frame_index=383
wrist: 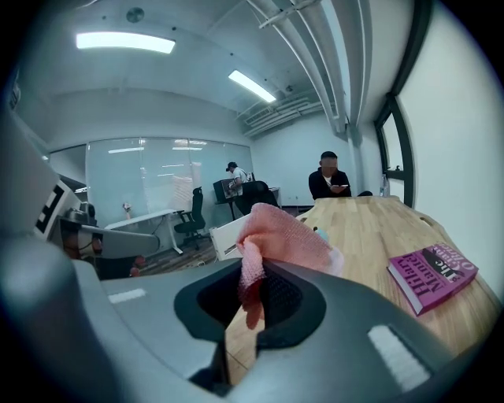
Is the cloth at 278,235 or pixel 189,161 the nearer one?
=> cloth at 278,235
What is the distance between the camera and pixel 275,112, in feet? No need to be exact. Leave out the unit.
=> 9
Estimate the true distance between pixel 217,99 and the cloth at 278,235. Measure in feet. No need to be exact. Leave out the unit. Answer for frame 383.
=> 12
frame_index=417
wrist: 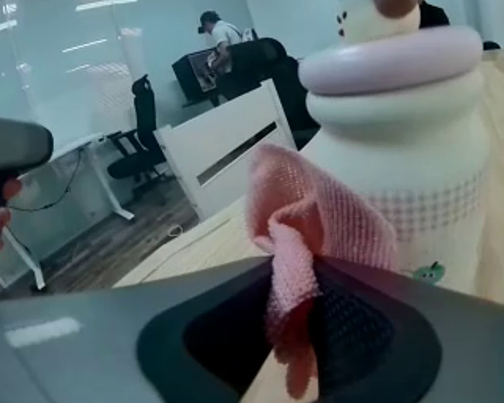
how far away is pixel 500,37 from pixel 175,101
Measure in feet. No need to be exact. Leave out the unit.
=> 11
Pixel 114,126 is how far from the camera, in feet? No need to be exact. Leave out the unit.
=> 8
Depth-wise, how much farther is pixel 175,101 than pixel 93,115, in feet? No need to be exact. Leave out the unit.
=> 2
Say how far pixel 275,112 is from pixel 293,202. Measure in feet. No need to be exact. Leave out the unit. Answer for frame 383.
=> 9
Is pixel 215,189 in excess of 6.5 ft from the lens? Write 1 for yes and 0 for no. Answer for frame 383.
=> 1
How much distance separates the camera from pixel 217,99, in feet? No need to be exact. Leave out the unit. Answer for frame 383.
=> 8
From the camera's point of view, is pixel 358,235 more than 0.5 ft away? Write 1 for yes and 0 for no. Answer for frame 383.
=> 1
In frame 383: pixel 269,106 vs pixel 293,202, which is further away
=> pixel 293,202
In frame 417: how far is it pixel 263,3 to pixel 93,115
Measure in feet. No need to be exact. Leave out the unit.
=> 10
